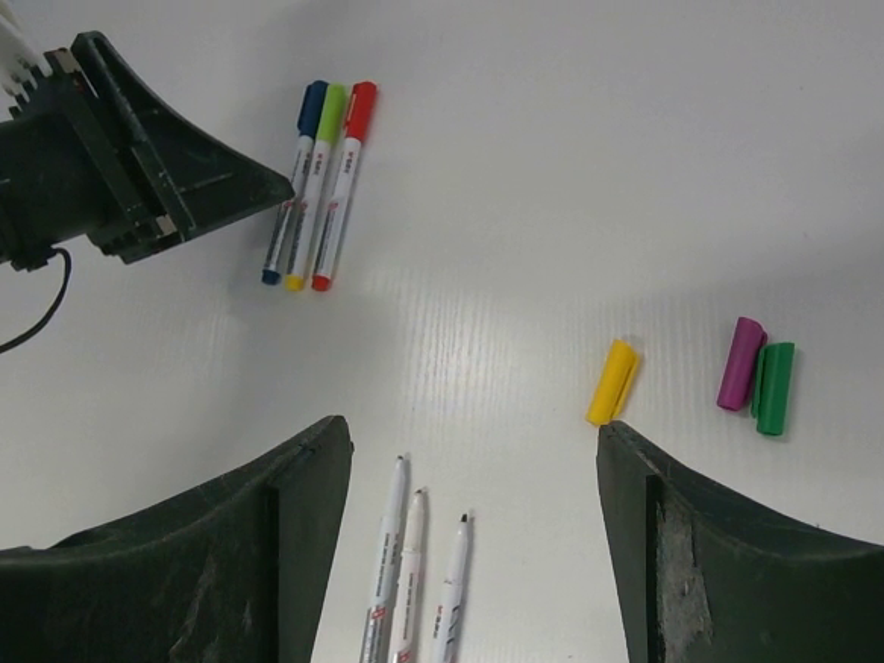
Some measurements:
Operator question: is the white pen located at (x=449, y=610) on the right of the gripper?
No

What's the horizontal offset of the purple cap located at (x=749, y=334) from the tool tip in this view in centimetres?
11.7 cm right

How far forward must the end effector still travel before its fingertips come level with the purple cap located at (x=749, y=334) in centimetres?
Approximately 9.7 cm

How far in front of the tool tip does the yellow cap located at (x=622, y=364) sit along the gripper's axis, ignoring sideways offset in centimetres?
Approximately 9.7 cm

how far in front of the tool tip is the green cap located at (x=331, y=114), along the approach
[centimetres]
Approximately 28.3 cm

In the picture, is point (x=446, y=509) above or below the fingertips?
Below

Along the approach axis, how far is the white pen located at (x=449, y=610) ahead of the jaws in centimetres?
Approximately 0.6 cm

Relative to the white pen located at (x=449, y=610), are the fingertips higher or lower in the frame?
Higher

